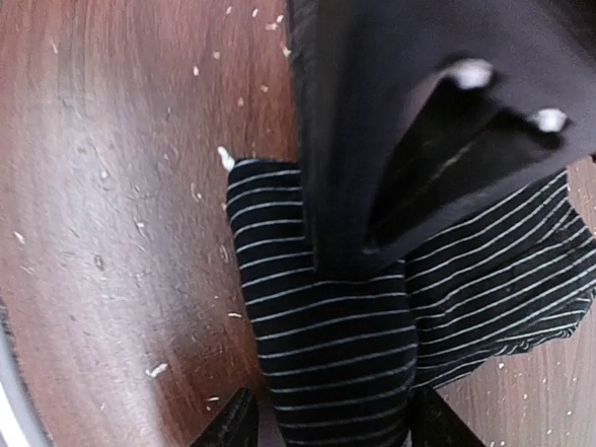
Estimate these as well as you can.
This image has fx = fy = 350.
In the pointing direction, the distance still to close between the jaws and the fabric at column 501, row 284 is 0.028 m.
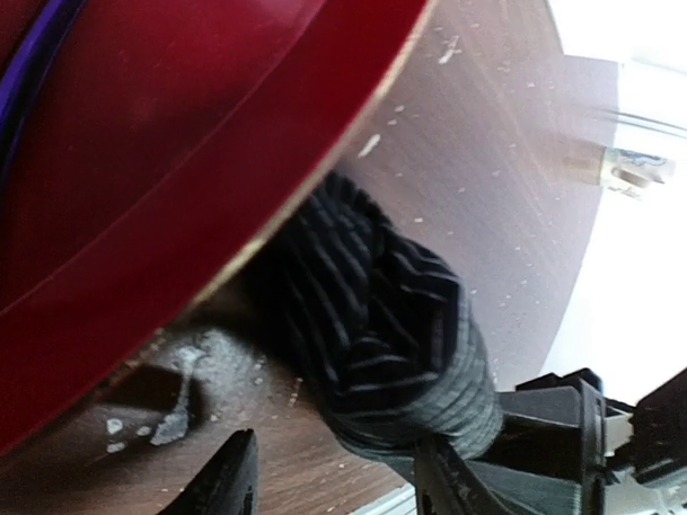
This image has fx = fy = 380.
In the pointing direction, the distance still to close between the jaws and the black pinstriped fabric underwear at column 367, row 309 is 0.006 m.
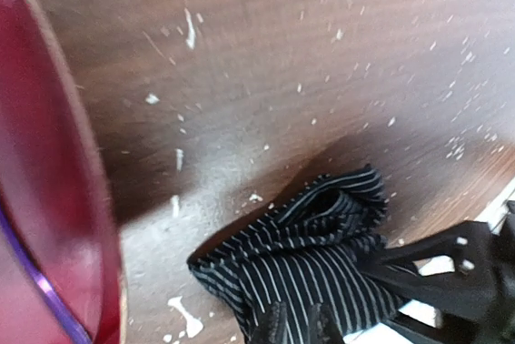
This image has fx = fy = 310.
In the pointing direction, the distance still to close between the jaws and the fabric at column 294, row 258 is 0.050 m.
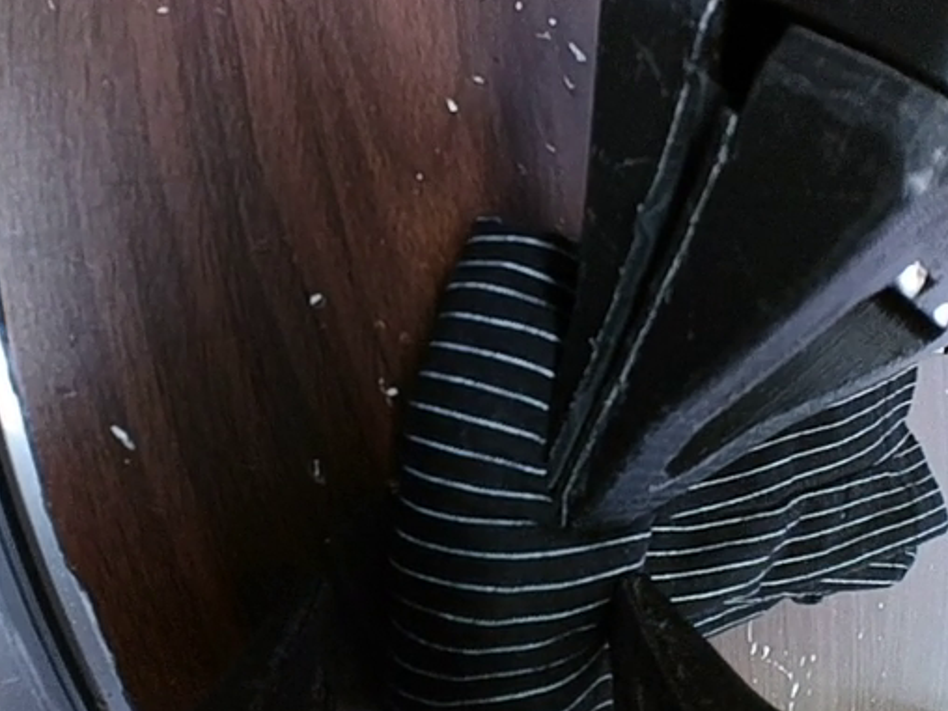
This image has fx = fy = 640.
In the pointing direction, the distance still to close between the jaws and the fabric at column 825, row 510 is 0.033 m.
